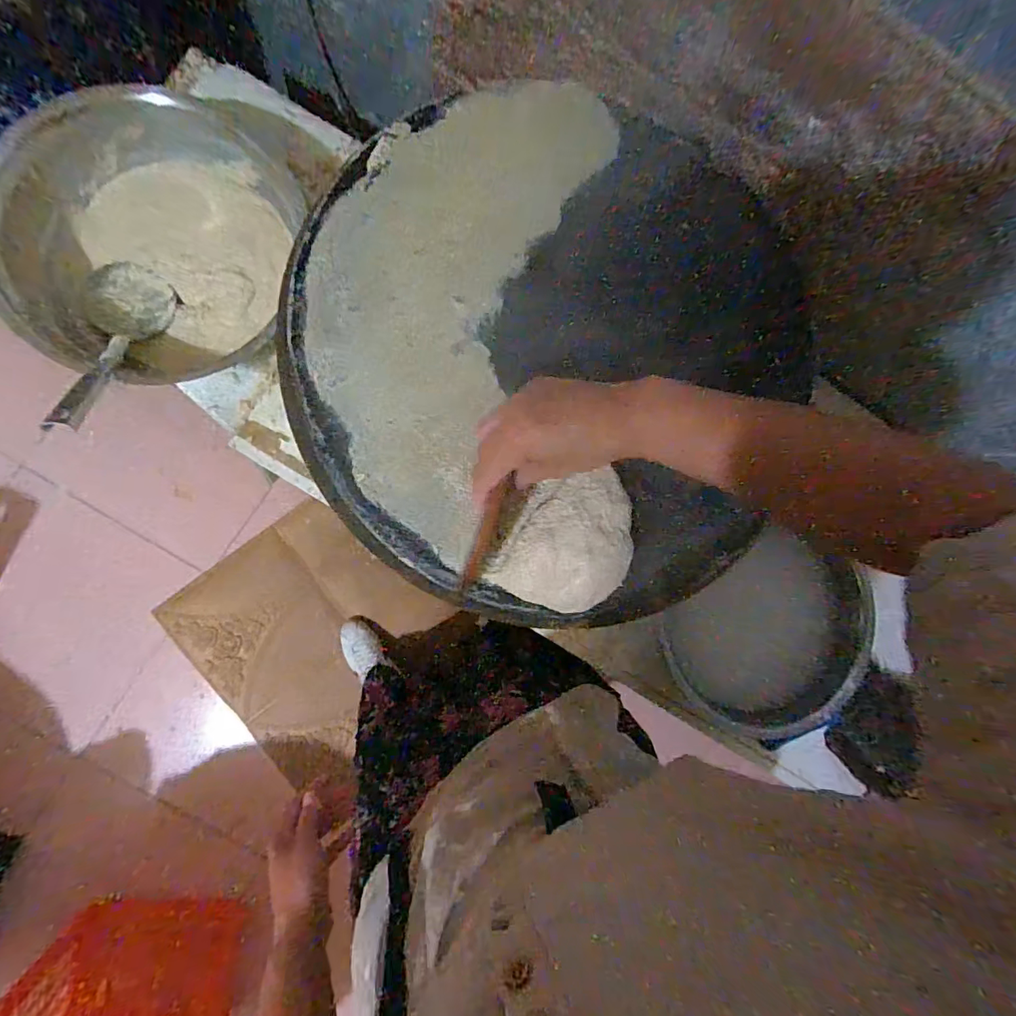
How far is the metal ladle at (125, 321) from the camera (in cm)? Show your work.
Opposite edges: (172, 285), (41, 428)
Actual size ≈ 23.8 cm
Size in the image = √((172 - 41)² + (428 - 285)²) = 194 px
Focal length ≈ 490 px
Depth = focal length × actual size / size in the image = 490 × 23.8 / 194 = 60.1 cm
